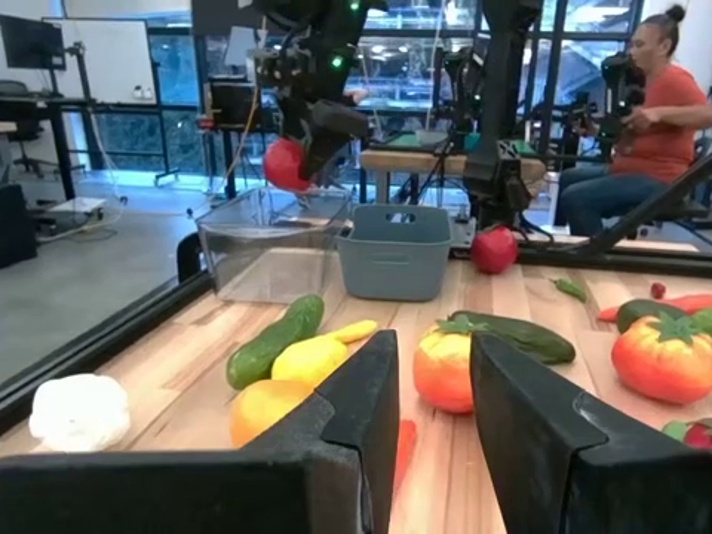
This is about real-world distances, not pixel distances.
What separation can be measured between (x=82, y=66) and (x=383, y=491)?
4476mm

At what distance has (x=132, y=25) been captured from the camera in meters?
4.502

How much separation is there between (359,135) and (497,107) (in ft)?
0.859

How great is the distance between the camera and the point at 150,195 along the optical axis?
4917 millimetres

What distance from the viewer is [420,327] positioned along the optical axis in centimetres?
53.0

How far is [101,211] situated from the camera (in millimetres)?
4210

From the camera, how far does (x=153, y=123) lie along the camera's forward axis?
4.838 metres

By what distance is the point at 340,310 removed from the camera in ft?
1.871

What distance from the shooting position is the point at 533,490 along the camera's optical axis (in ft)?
0.226

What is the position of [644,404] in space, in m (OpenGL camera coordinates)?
(0.245, -0.116, -0.387)

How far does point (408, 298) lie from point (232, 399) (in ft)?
0.852

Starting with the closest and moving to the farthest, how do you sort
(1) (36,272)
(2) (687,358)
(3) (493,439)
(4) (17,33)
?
(3) (493,439) → (2) (687,358) → (1) (36,272) → (4) (17,33)

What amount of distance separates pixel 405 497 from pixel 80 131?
224.32 inches

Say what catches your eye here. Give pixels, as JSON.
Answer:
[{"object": "person", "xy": [653, 110]}]

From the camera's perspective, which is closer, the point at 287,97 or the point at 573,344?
the point at 573,344

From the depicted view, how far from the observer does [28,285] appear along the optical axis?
9.506ft

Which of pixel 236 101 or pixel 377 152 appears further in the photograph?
pixel 236 101

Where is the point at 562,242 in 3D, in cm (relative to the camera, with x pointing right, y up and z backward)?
(34.6, 4.1, -77.9)
